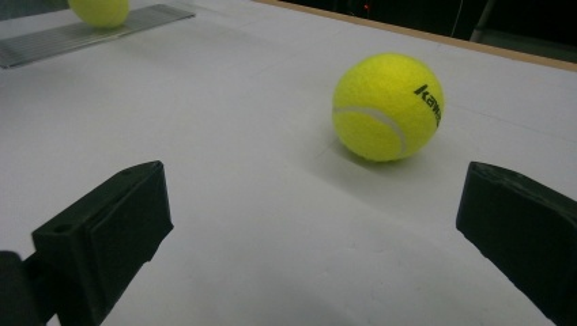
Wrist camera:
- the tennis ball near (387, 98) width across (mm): 60
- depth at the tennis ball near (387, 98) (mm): 155
